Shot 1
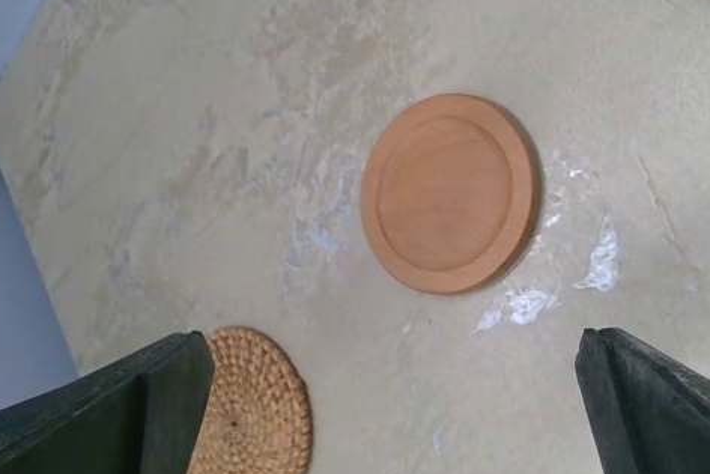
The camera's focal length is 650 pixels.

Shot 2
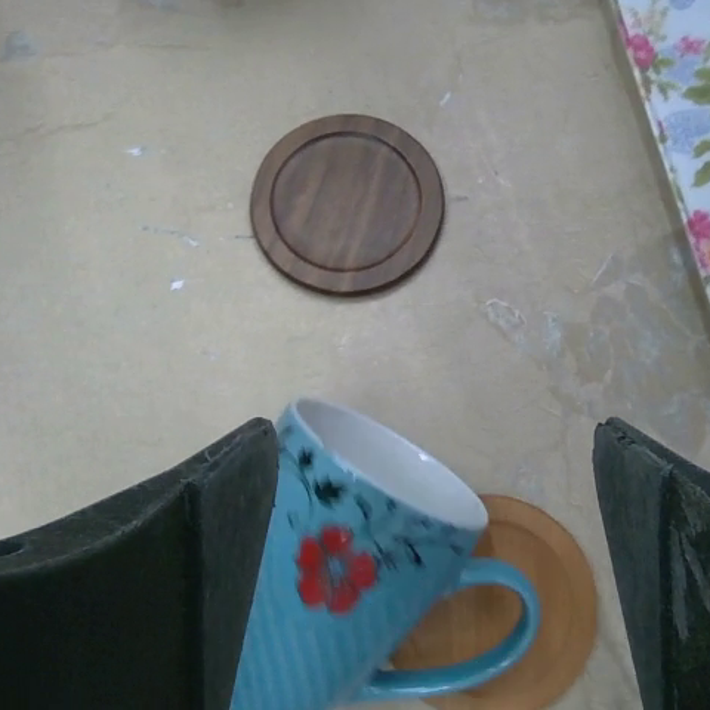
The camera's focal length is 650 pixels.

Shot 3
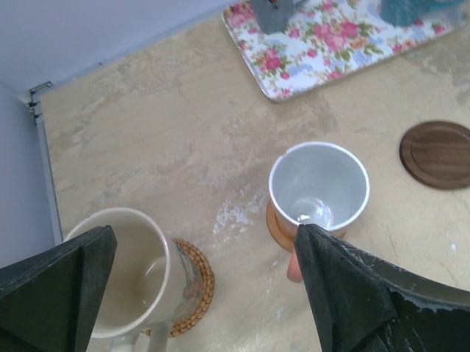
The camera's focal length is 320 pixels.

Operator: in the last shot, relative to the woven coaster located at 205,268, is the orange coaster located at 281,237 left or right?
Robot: Right
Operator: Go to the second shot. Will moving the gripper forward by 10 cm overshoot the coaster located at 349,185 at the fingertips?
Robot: No
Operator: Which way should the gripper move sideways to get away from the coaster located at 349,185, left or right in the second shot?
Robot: Right
